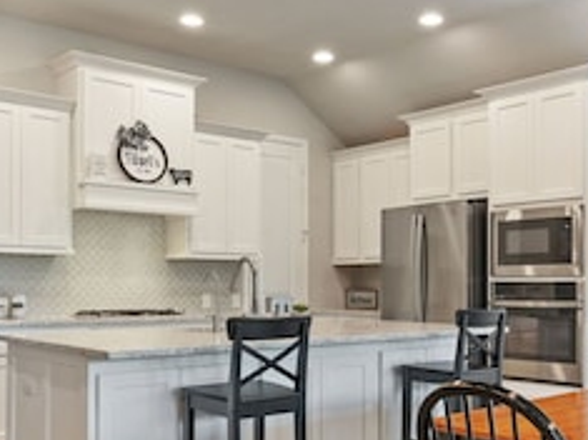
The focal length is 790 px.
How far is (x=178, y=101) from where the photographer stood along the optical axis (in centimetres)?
619

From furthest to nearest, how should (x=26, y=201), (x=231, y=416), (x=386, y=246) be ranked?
1. (x=386, y=246)
2. (x=26, y=201)
3. (x=231, y=416)

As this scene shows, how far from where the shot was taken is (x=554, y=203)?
531cm

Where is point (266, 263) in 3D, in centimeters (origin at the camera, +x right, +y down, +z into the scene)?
(-23, 40, 701)

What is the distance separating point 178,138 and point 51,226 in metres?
1.19

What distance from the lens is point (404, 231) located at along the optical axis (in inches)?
252

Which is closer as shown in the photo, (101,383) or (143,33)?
(101,383)

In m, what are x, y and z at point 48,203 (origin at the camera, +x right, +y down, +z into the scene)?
(-1.69, -0.10, 5.63)

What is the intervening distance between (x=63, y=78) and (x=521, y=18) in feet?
10.7

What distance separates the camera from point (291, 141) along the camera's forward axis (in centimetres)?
728

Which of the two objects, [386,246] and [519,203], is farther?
[386,246]

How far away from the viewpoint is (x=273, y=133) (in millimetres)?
7249

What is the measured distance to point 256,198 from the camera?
6.82 metres

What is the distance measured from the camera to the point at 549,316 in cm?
527

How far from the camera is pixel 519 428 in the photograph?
2049mm

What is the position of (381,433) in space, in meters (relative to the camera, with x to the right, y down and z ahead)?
(0.45, 1.10, 3.95)

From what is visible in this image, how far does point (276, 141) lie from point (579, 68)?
286cm

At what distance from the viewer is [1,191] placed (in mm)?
5405

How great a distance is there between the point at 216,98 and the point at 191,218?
1.20 metres

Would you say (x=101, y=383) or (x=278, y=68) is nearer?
(x=101, y=383)

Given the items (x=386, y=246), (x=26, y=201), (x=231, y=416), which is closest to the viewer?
(x=231, y=416)

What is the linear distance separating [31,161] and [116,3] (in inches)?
47.5

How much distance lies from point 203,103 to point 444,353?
11.7 feet
